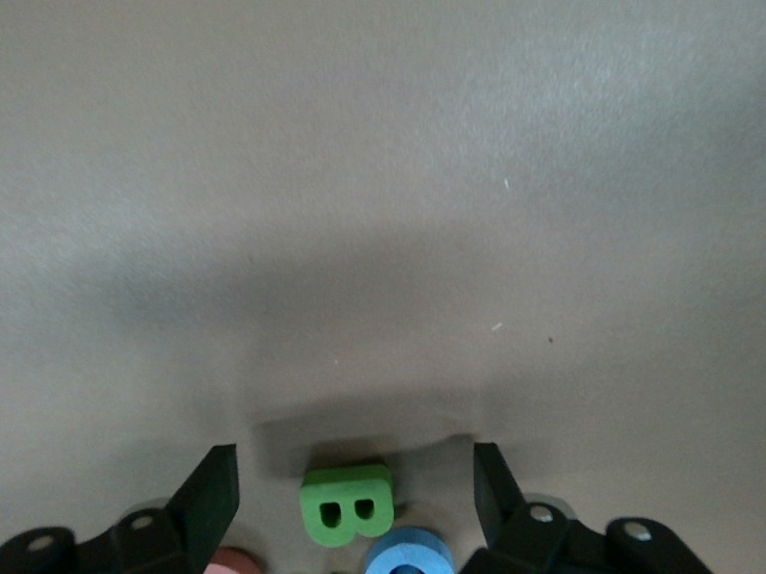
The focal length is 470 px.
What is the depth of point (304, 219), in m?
0.146
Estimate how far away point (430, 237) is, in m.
0.145
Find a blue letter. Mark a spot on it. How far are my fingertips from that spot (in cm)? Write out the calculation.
Where the fingertips would meet: pixel (355, 457), depth ≈ 16.4 cm
Blue letter: pixel (409, 555), depth ≈ 15.9 cm
Ahead = object depth - fingertip depth = 15.9 - 16.4 = -0.5 cm
Right of the fingertips ≈ 1.9 cm
Down from the fingertips ≈ 3.2 cm
Total distance = √(ahead² + right² + down²) = √((-0.5)² + 1.9² + 3.2²) = 3.8 cm
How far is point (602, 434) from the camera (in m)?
0.155
